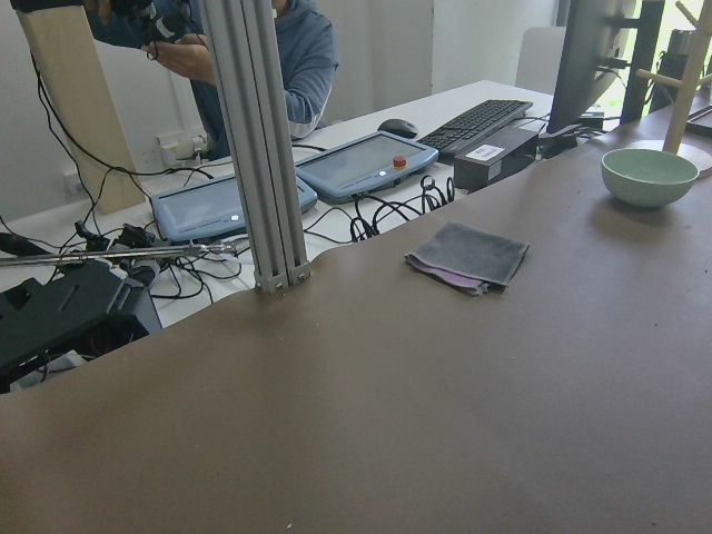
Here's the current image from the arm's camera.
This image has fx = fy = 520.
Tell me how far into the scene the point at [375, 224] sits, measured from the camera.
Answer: About 0.882 meters
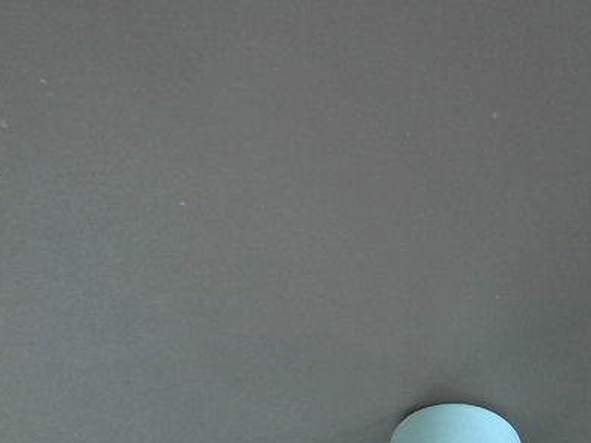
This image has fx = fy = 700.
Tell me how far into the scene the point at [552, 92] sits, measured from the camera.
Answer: About 0.217 meters
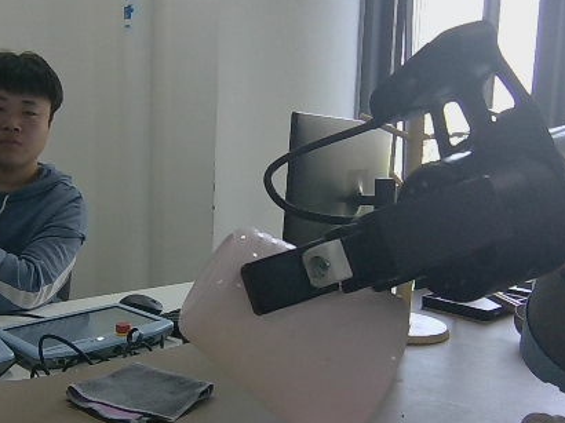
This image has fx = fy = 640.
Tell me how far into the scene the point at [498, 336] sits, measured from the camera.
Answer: About 1.050 meters
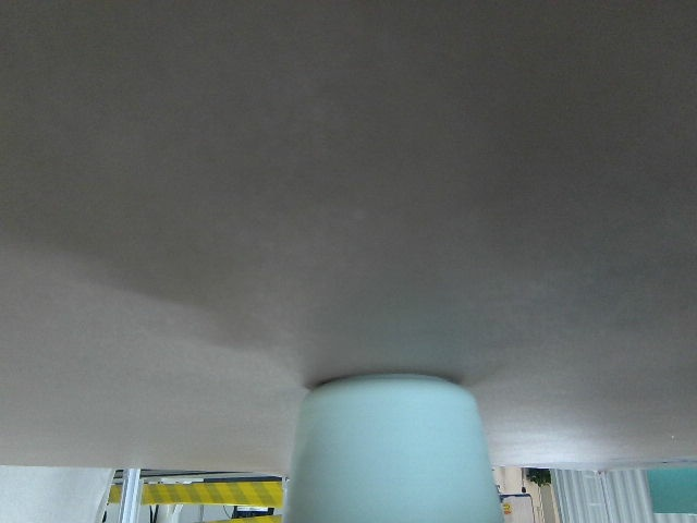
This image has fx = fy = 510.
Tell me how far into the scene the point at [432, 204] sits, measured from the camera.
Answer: About 0.064 meters
